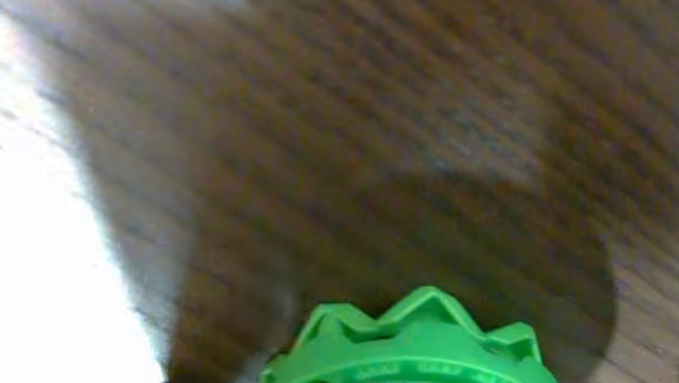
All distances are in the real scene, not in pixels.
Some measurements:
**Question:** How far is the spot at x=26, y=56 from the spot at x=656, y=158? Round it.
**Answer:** Roughly 3 inches in a straight line.

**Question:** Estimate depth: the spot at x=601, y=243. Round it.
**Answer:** Depth: 3 inches.

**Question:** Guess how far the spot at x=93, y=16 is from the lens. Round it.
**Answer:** 3 inches from the camera.

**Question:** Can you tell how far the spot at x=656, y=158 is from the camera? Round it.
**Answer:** Roughly 3 inches from the viewpoint.

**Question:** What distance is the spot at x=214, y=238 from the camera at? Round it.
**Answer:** I'd estimate 3 inches.

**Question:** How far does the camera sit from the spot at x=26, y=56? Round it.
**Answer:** That's 3 inches.

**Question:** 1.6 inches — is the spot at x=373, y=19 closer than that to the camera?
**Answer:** No

